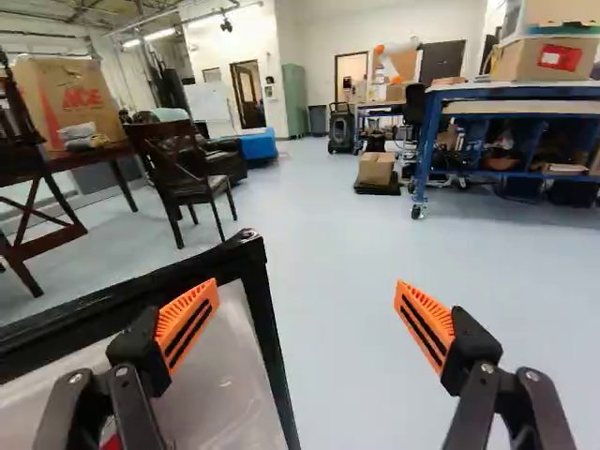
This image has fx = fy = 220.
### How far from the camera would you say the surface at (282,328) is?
108.8 centimetres

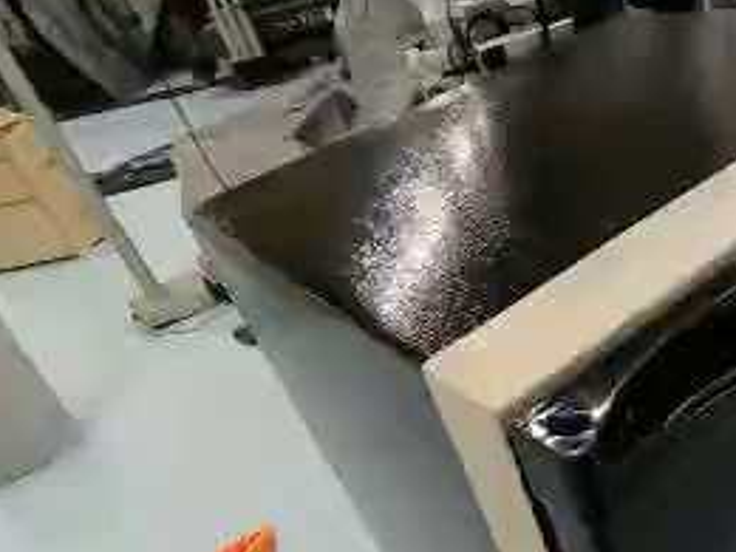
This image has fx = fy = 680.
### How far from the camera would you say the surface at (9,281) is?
385.3 centimetres

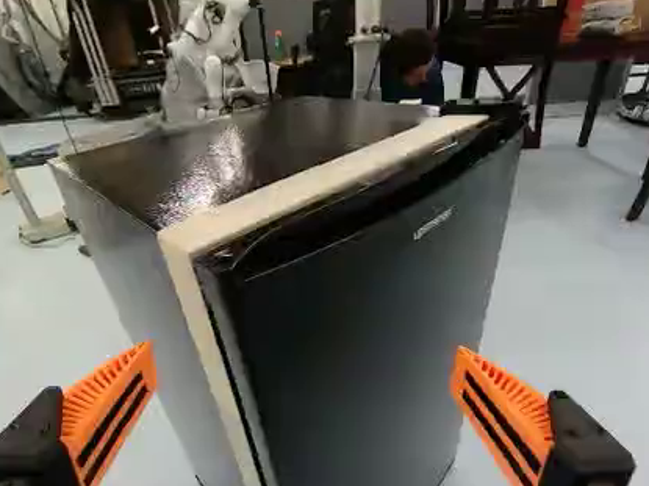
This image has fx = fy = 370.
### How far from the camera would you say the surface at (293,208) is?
28.9 centimetres

